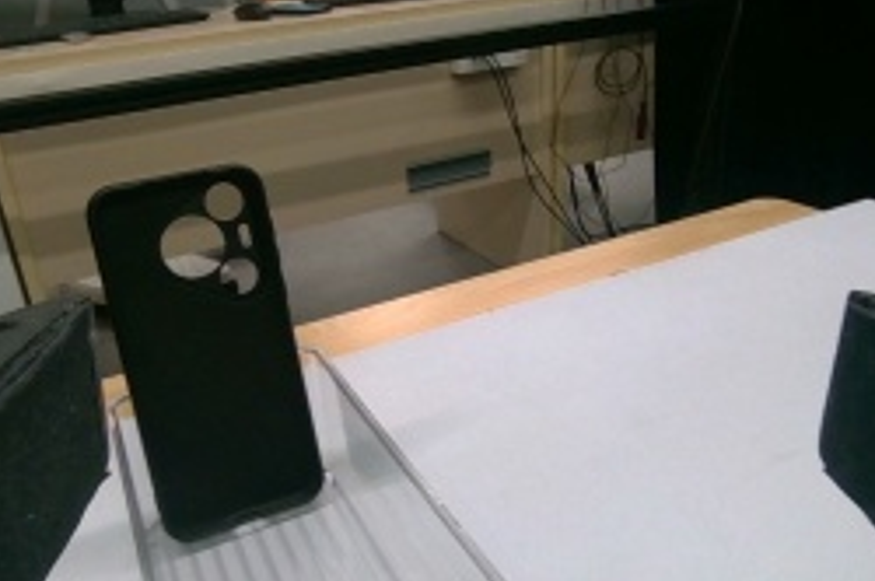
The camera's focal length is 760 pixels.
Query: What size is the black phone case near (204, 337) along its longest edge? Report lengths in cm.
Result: About 16.6 centimeters
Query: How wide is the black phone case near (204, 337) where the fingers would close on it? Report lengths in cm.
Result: About 7.9 centimeters
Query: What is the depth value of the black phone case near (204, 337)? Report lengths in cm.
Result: About 34.8 centimeters
